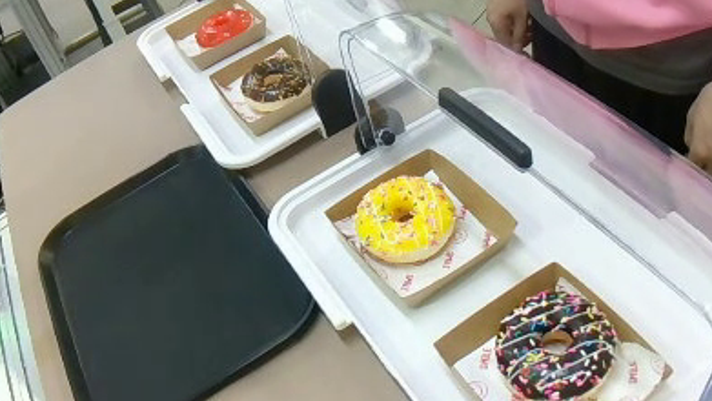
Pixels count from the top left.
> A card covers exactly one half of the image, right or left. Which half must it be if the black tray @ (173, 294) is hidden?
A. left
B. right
A. left
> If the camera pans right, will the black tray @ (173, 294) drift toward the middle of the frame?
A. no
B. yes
A. no
